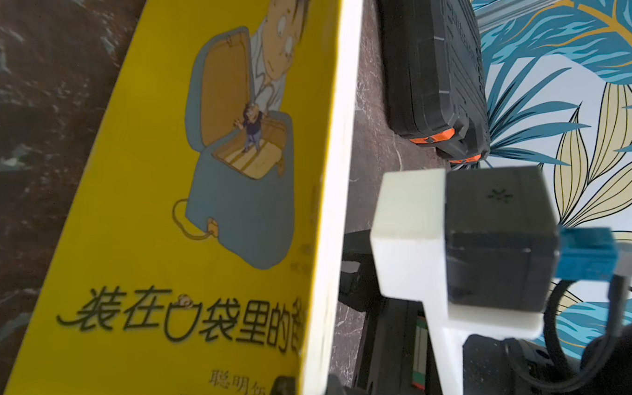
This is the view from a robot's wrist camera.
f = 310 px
Input: Tell me the distance between the camera and the open yellow-covered paperback book at 160,233. Use meters. Just the number.
Output: 0.121
Input: the depth at the point at 579,299 (meters)? Just the number.
Output: 0.615
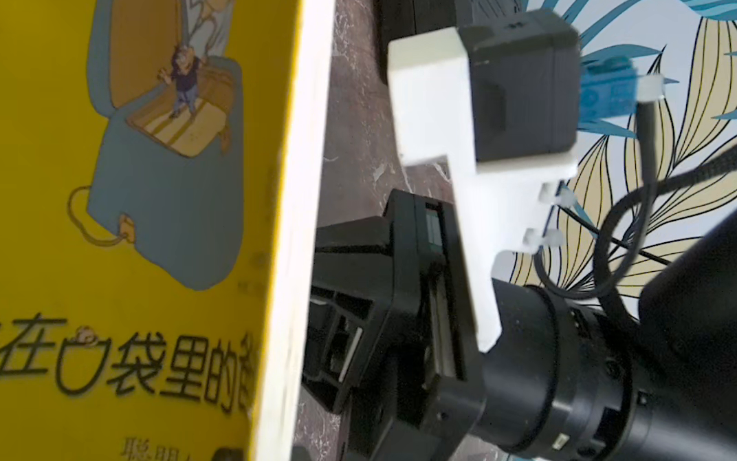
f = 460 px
Input: Tell me the distance between the camera and the yellow cover at 43,222. Use meters. Just the number.
Output: 0.107
Input: the depth at the point at 377,457 (meters)? Just the number.
Output: 0.164
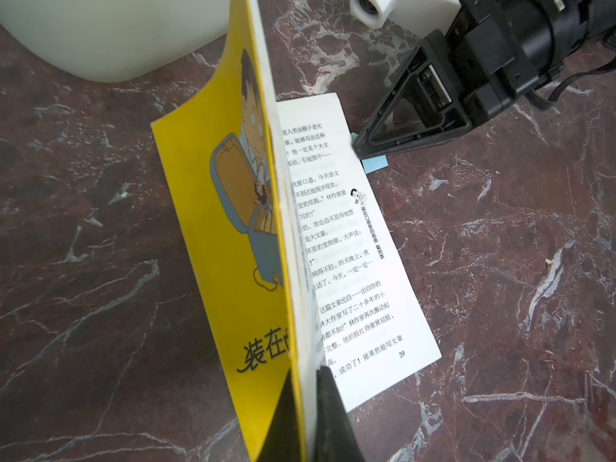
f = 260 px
Input: Tell me the distance between the camera and the point at 54,391. Use meters. Just the number.
Output: 0.140
Input: the depth at the flat page at 359,280 (meters)? Just the number.
Output: 0.201
